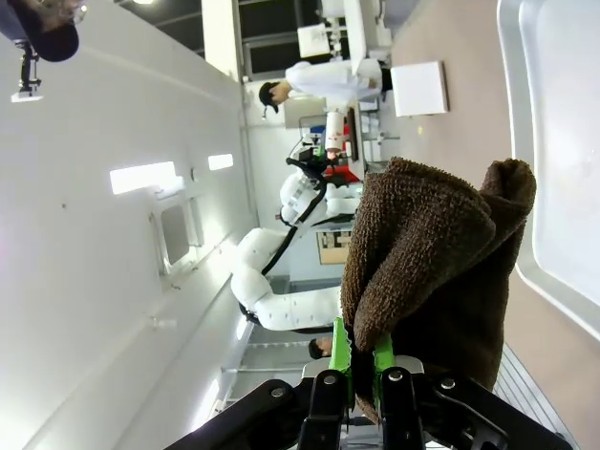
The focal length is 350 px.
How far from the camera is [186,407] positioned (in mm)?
2909

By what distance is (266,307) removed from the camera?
1032 mm

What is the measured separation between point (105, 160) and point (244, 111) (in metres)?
4.210

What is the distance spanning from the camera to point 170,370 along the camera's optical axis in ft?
9.038

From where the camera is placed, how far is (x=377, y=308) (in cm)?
11.6

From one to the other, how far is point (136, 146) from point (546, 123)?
2814 mm

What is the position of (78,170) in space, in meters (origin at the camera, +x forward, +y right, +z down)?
(1.883, -1.394, -0.356)

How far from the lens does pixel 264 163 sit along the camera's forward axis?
6.208 meters

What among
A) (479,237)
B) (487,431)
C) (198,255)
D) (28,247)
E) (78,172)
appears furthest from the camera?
(198,255)

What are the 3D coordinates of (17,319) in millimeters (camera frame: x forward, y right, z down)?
(1275, -1399, 456)

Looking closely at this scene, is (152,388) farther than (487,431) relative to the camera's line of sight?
Yes

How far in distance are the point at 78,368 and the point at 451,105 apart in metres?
2.206

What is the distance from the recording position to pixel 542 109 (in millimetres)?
315

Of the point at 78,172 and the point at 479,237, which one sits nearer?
the point at 479,237

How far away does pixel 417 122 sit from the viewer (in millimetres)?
847

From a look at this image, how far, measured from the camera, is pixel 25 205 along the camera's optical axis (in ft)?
4.661

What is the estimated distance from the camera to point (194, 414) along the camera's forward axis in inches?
119.78

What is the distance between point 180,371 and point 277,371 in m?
1.612

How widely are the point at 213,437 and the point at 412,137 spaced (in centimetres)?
95.6

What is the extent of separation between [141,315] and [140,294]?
166 mm

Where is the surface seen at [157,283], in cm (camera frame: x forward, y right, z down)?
(277.1, -121.5, 49.1)

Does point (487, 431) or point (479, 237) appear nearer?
point (487, 431)

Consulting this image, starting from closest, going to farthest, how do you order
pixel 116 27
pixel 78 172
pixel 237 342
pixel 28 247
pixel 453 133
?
pixel 453 133
pixel 28 247
pixel 78 172
pixel 116 27
pixel 237 342
